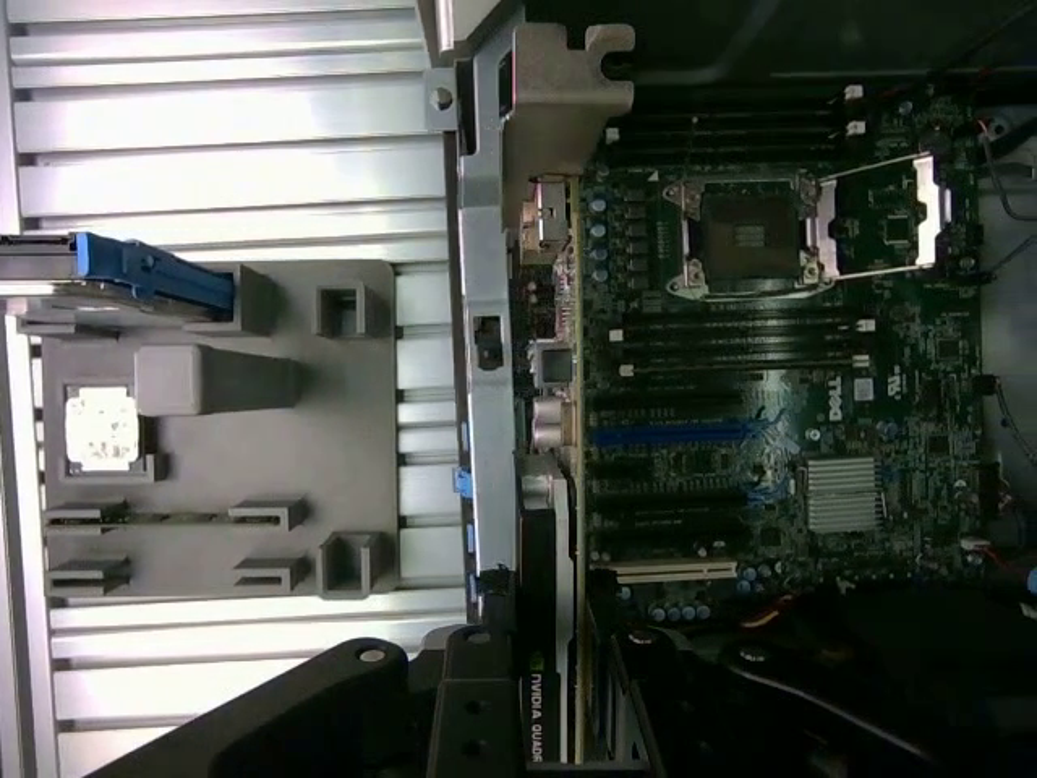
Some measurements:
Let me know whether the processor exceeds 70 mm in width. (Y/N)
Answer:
N
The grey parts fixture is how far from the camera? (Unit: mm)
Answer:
approximately 397 mm
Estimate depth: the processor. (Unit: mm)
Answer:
approximately 379 mm
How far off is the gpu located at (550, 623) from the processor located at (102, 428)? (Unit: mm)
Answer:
approximately 352 mm
